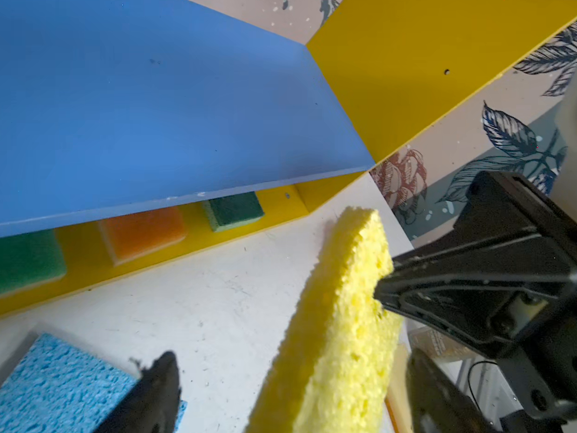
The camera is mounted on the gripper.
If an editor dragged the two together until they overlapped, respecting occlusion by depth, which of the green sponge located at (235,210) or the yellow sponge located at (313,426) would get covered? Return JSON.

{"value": "the green sponge"}

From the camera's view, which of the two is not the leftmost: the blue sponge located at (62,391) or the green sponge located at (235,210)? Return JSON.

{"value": "the green sponge"}

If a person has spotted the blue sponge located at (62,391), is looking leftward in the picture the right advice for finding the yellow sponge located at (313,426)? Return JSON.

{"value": "no"}

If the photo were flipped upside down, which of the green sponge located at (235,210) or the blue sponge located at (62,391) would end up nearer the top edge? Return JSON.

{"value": "the blue sponge"}

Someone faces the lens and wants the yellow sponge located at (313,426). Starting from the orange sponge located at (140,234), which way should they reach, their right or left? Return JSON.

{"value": "left"}

